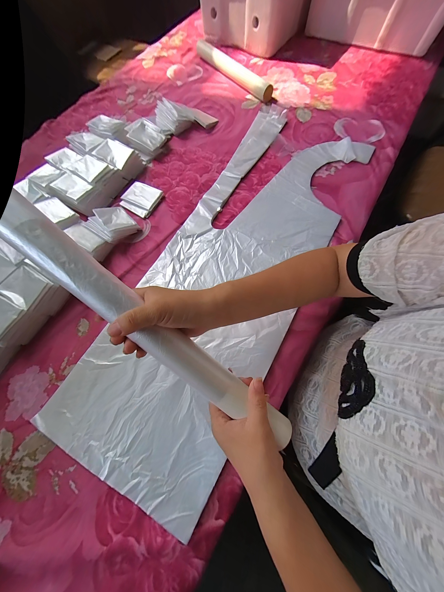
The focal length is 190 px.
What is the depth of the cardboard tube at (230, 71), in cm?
61.7
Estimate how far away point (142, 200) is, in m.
0.46
